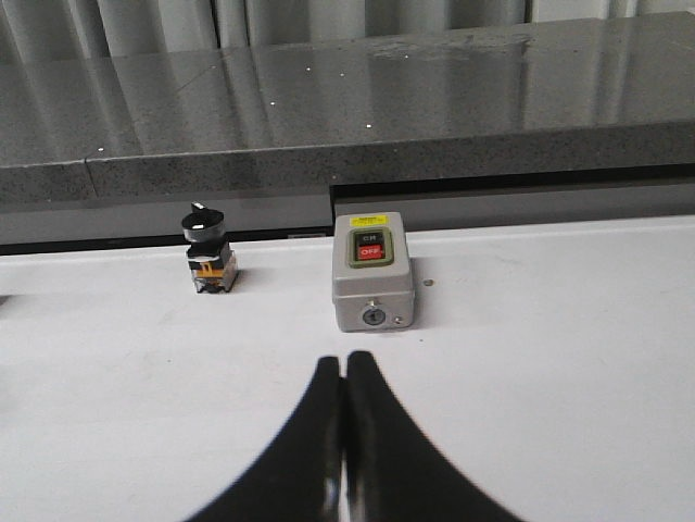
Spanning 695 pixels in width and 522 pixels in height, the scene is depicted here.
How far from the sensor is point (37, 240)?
55.0 cm

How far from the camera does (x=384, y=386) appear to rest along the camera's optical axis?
95 millimetres

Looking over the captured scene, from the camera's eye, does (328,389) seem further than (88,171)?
No

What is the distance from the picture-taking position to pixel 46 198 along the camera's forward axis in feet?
1.682

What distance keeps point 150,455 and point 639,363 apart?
306mm

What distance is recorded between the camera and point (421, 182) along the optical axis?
52.8cm

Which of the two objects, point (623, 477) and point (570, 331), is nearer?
point (623, 477)

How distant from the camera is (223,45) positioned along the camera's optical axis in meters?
1.051

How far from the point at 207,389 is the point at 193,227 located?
5.25 inches

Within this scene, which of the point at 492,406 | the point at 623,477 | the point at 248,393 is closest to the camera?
the point at 623,477

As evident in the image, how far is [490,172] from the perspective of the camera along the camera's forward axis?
0.482 m

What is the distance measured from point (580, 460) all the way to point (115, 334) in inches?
13.17

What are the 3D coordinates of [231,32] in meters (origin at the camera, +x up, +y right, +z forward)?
(0.414, -0.215, 1.032)

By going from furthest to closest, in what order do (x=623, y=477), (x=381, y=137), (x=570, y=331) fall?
(x=381, y=137) → (x=570, y=331) → (x=623, y=477)

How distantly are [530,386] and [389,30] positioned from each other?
89.0cm

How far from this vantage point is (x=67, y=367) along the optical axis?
390mm

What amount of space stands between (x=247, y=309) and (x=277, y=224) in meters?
0.125

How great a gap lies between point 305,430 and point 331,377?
1.8 centimetres

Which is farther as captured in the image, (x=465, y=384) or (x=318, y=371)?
(x=465, y=384)

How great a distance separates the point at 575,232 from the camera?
49.4cm

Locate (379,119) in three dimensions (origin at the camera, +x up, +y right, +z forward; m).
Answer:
(0.130, 0.036, 0.540)

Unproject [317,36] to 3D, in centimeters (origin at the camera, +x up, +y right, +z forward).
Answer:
(41.6, -5.2, 105.7)

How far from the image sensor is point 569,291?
41.6 centimetres
